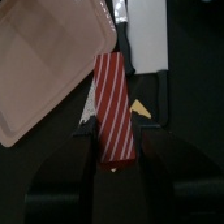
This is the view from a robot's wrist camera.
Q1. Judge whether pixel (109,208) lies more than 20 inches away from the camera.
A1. No.

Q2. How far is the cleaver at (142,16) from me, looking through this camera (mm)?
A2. Somewhere near 251 millimeters.

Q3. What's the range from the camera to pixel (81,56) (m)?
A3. 0.271 meters, roughly.

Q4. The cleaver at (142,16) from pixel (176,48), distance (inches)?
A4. Looks like 2.0 inches.

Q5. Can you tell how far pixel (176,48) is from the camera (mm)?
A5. Estimated at 247 millimeters.

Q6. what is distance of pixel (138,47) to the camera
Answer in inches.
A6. It's about 9.9 inches away.

